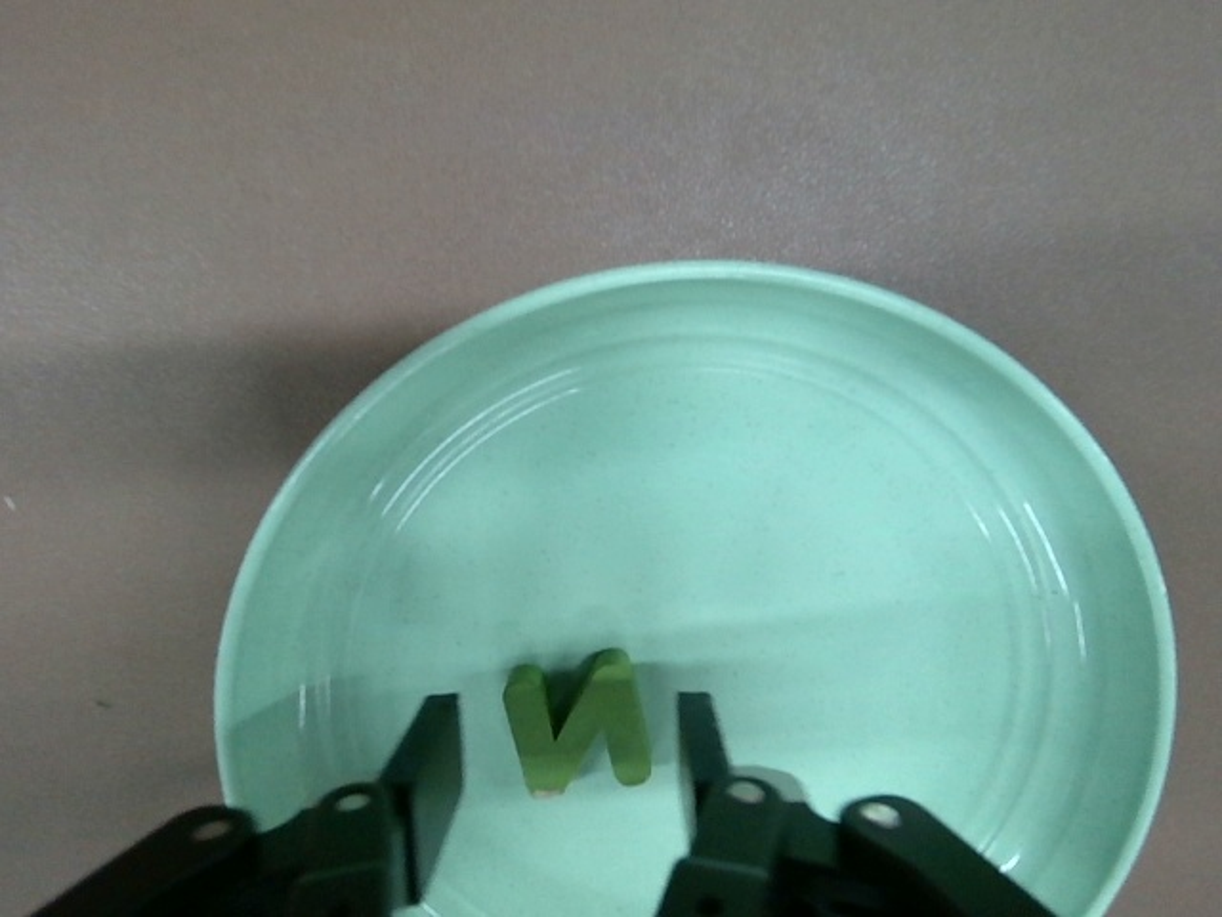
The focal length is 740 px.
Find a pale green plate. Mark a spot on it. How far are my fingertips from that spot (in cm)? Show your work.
Where the fingertips would meet: at (566, 730), depth ≈ 16.4 cm
Pale green plate: at (774, 482), depth ≈ 16.2 cm
Forward = object depth - fingertip depth = 16.2 - 16.4 = -0.2 cm
Right of the fingertips ≈ 4.6 cm
Down from the fingertips ≈ -5.5 cm
Total distance = sqrt(forward^2 + right^2 + down^2) = sqrt((-0.2)^2 + 4.6^2 + (-5.5)^2) = 7.2 cm
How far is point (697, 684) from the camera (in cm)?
17.2
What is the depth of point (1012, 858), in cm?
17.1
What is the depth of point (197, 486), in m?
0.163
